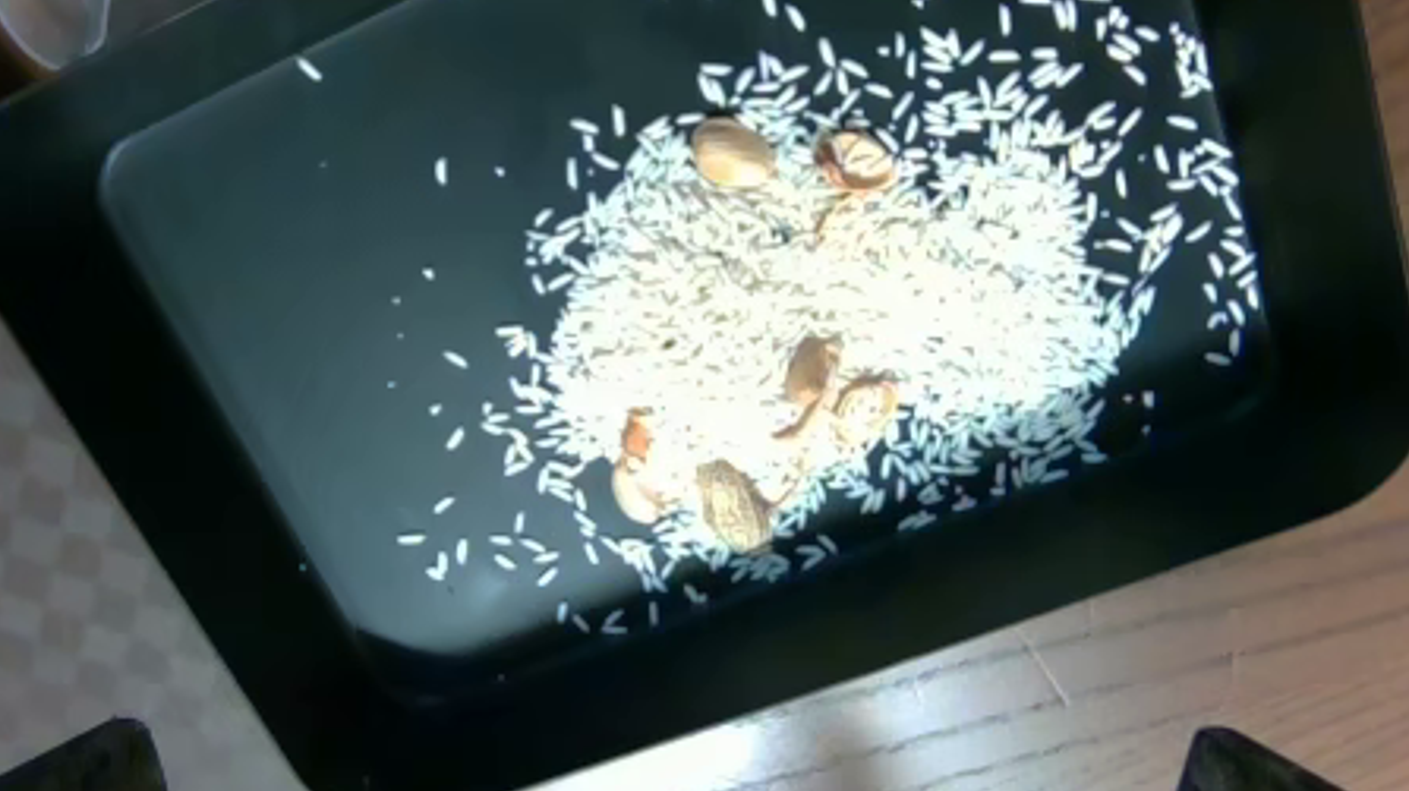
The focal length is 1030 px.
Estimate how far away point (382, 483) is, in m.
0.266
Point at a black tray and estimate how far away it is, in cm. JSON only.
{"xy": [193, 275], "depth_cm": 24.9}
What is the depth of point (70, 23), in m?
0.228
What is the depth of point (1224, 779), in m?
0.088
